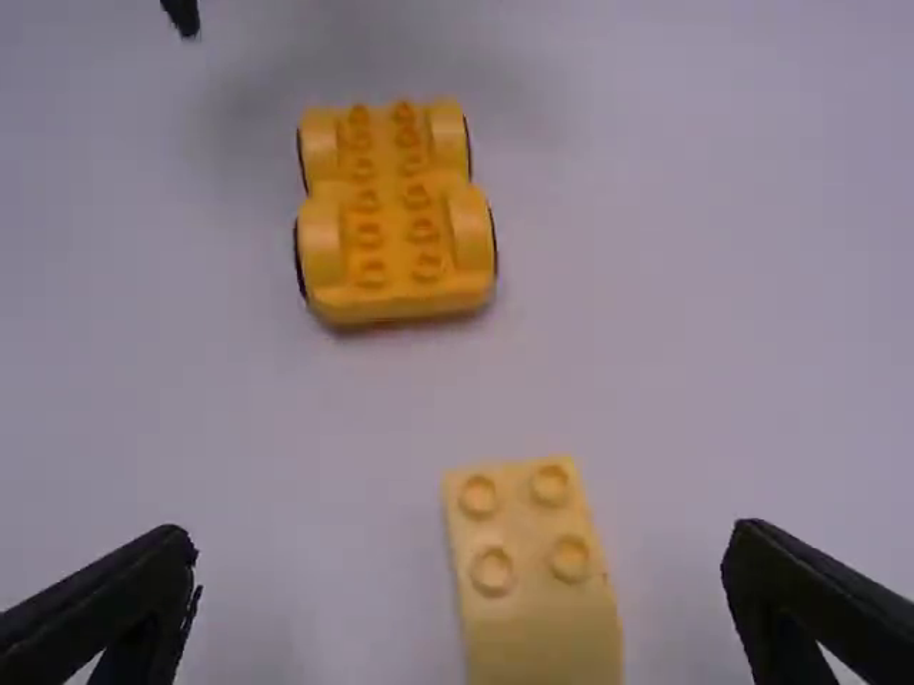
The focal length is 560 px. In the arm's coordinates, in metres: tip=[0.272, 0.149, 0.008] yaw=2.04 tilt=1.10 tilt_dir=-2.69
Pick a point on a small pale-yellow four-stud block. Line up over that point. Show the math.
Small pale-yellow four-stud block: at (543, 628)
Spot straight below the gripper: (459, 588)
Offset right in the image ~ 0.017 m
Offset up in the image ~ -0.007 m
Image right, in the arm's axes = (cos(yaw), sin(yaw)) = (cos(2.04), sin(2.04)) = (-0.452, 0.892)
Image up, in the arm's axes = (-sin(yaw), cos(yaw)) = (-0.892, -0.452)
Move = offset right * image right + offset up * image up = 0.017 * (-0.452, 0.892) + (-0.007) * (-0.892, -0.452) = (-0.001, 0.018) m
New position = tip + move = (0.272, 0.149) + (-0.001, 0.018) = (0.271, 0.167) m
Distance to move = sqrt((-0.001)**2 + 0.018**2) = 0.018 m
Lined up before the move (within 0.02 m)? 0.018 < 0.02, so yes
